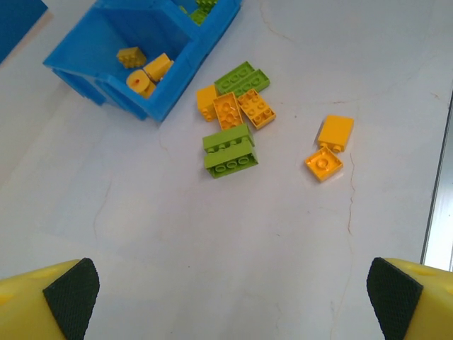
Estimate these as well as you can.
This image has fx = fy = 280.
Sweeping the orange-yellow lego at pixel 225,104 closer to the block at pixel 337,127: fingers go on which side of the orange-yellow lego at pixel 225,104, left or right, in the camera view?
left
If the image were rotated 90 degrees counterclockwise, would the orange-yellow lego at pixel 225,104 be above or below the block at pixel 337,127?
below
